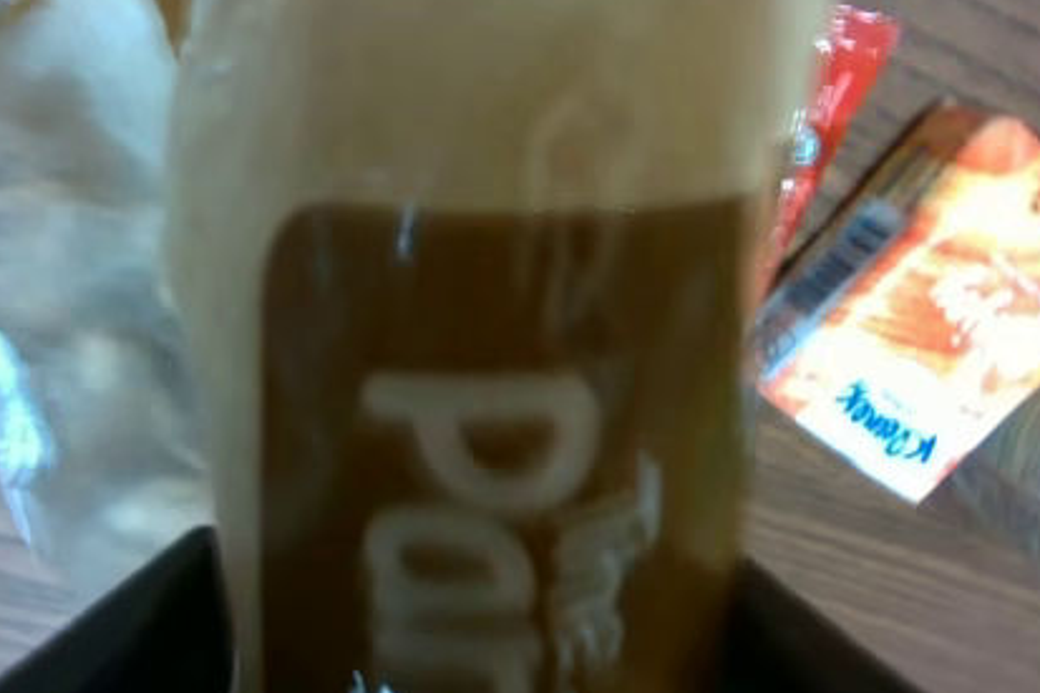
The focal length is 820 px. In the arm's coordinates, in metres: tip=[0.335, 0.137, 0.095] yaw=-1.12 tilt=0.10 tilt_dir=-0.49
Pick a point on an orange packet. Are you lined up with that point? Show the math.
Orange packet: at (980, 263)
Spot straight below the gripper: (434, 266)
Gap right in the image ≈ 0.111 m
Gap up in the image ≈ 0.009 m
Image right, in the arm's axes = (cos(yaw), sin(yaw)) = (cos(-1.12), sin(-1.12)) = (0.436, -0.900)
Image up, in the arm's axes = (-sin(yaw), cos(yaw)) = (0.900, 0.436)
Move = gap right × image right + gap up × image up = 0.111 × (0.436, -0.900) + 0.009 × (0.900, 0.436) = (0.056, -0.096) m
Goal = tip + move = (0.335, 0.137) + (0.056, -0.096) = (0.391, 0.041) m
Distance to move = √(0.056² + (-0.096)²) = 0.111 m
Lined up (within 0.02 m)? 0.111 ≥ 0.02, so no
